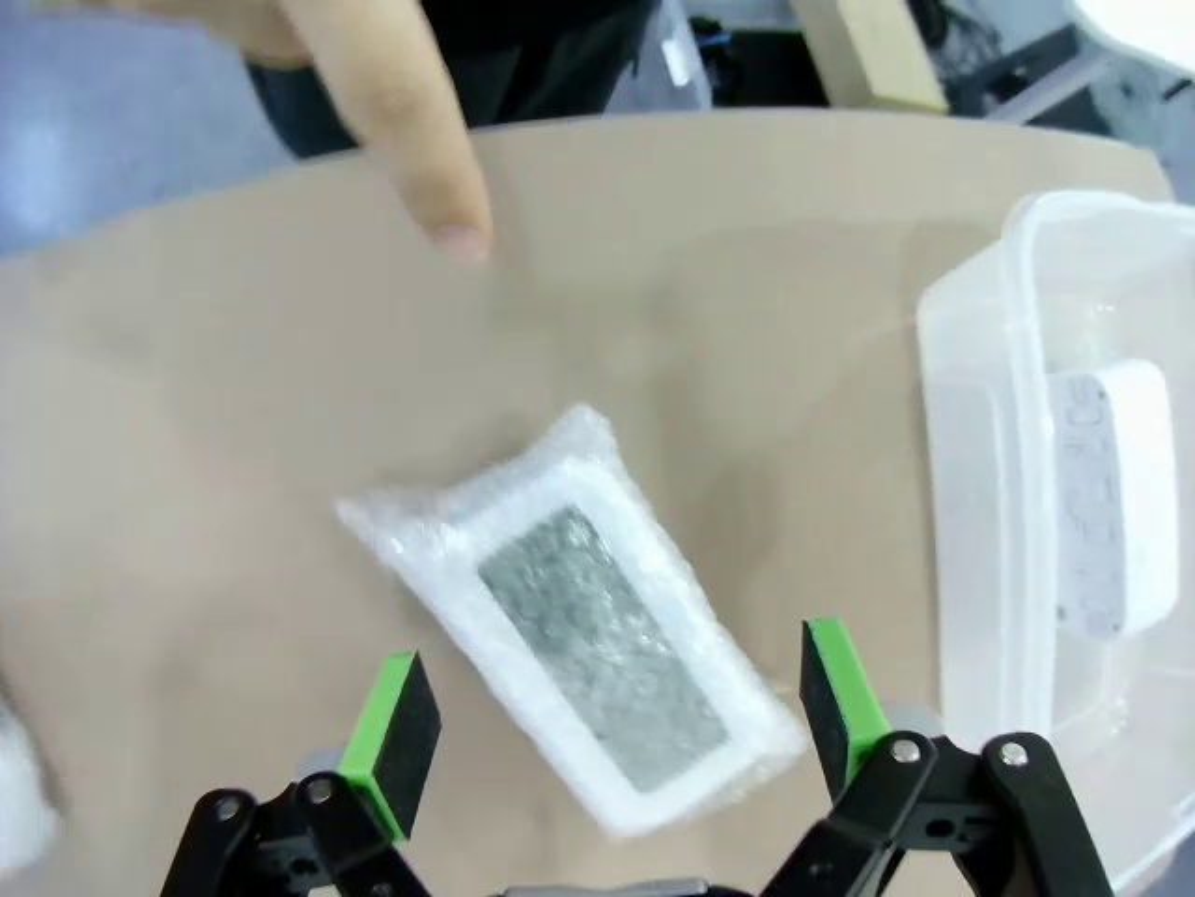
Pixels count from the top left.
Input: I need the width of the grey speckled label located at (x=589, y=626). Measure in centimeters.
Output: Best guess: 3.9 cm.
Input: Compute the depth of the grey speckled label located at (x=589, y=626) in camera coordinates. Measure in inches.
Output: Estimated at 8.7 in.
